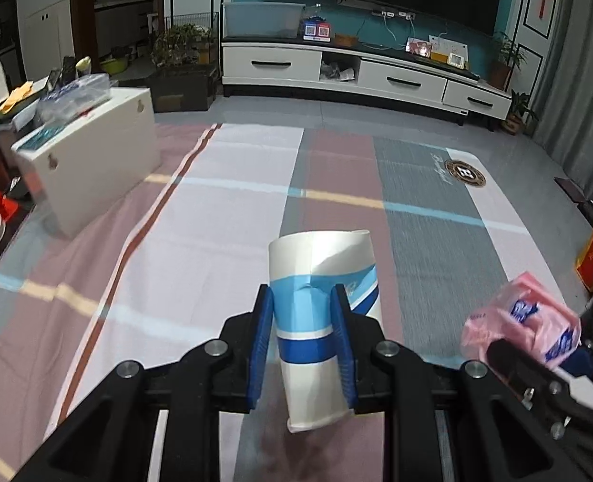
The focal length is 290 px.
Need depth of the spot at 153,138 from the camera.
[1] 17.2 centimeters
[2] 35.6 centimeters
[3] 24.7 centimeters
2
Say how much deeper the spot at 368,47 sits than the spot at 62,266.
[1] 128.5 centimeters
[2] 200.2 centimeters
1
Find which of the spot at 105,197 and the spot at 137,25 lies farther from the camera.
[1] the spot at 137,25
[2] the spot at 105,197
1
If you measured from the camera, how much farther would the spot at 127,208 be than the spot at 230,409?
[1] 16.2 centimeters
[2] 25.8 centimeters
2
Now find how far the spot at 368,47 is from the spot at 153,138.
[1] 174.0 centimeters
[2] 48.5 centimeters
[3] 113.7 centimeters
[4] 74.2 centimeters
1
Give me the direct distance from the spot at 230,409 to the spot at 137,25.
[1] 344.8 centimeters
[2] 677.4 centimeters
1
